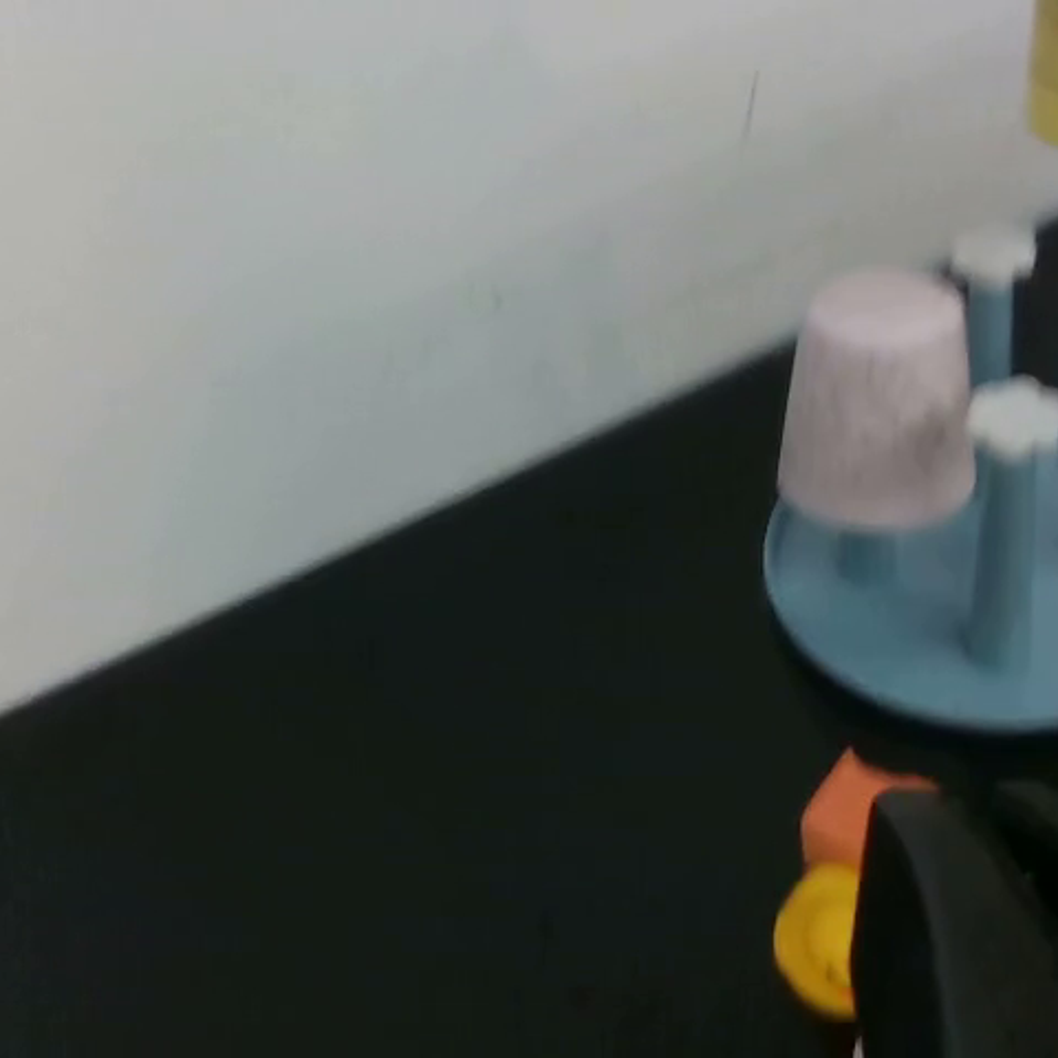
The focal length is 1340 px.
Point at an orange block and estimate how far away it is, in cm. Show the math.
Pixel: (838, 814)
Endpoints: (805, 861), (887, 771)
Size in pixels = √((887 − 805)² + (861 − 771)²) = 122 px
Physical size ≈ 4.7 cm
Depth = focal length × physical size ÷ size in pixels = 1340 × 4.7 ÷ 122 = 51.6 cm
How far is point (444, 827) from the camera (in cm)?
56.8
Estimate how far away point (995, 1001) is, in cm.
8.0
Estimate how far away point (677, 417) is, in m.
0.74
